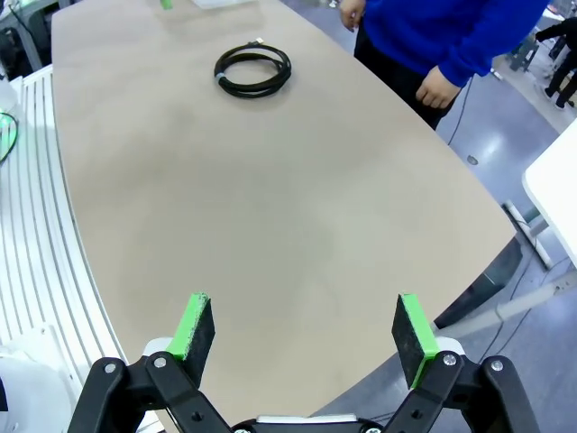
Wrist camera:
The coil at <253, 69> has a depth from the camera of 567mm.
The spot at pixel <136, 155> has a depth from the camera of 443mm.
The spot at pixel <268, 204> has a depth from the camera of 430mm.
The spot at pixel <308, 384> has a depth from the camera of 328mm.
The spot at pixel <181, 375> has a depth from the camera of 85mm.
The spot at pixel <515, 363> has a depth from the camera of 1207mm.
